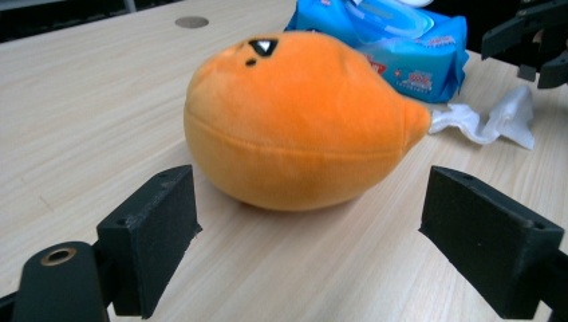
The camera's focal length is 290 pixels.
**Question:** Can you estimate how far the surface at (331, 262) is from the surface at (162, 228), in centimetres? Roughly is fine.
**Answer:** 13

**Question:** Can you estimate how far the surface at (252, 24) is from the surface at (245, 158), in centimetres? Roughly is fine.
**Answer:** 36

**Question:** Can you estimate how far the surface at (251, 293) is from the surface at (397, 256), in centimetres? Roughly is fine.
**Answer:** 10

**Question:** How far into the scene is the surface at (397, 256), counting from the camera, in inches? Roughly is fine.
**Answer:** 7

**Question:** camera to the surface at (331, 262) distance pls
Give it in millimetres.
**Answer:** 183

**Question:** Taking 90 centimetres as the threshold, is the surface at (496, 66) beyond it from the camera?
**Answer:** Nope

